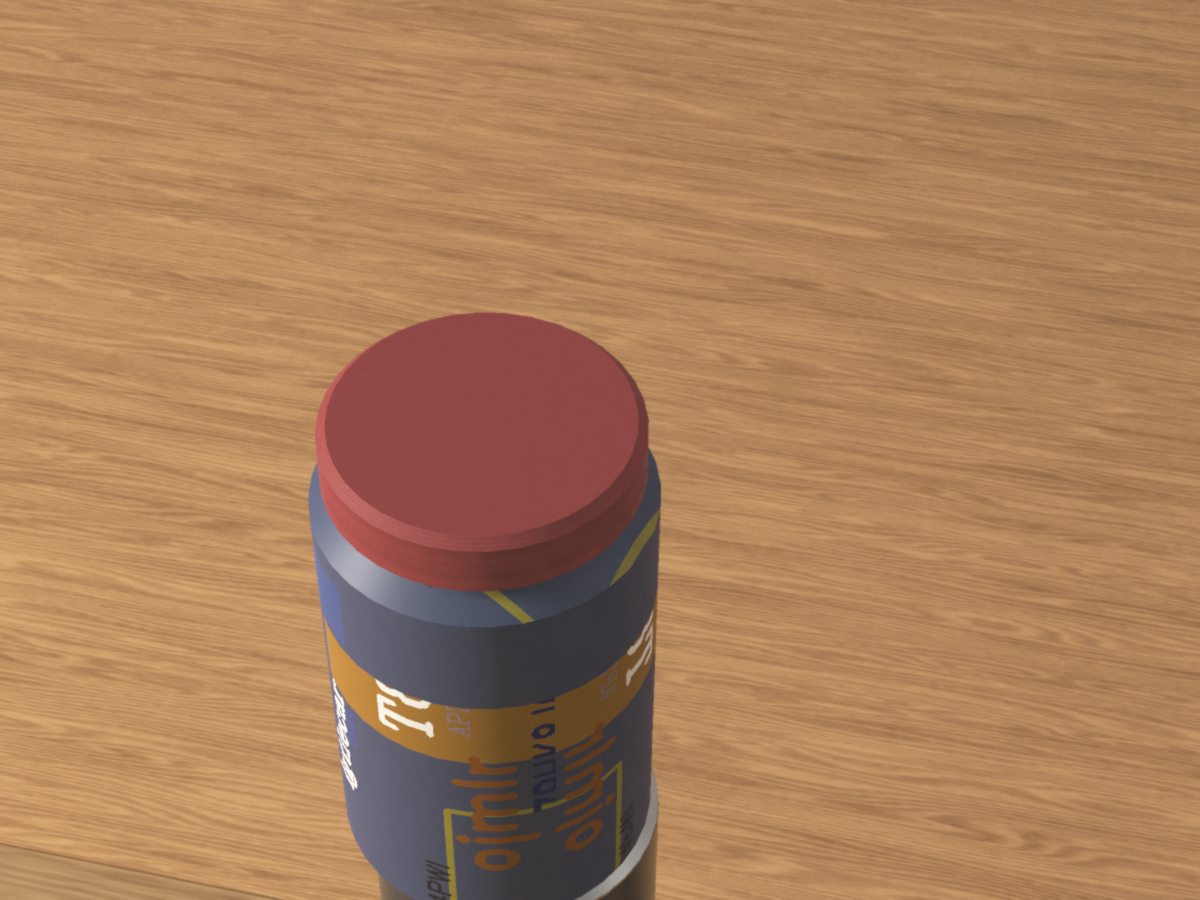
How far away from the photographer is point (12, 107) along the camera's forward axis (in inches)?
82.14

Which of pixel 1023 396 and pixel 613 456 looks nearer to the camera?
pixel 613 456

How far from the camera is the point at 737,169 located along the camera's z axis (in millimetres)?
2031

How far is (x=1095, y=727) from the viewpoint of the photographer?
1.61 m

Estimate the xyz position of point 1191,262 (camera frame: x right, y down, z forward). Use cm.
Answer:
(49.7, -15.8, 194.9)

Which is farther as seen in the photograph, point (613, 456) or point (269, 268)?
point (269, 268)

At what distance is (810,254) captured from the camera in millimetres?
1954

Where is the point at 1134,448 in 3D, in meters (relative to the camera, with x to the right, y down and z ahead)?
(0.415, -0.001, 1.798)

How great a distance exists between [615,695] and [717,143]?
5.343ft

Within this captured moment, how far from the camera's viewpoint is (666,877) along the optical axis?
1525mm

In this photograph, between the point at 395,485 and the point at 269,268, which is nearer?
the point at 395,485

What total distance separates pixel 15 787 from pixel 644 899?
111.6 centimetres

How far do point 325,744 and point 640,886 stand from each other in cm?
109.0

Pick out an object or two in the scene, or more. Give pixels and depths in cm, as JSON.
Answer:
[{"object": "jar", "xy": [489, 605], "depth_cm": 42.9}]

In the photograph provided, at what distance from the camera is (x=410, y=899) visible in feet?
1.71

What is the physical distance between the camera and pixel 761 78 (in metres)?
2.12

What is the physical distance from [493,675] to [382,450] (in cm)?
4.8

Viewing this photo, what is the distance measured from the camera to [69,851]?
1.54 m
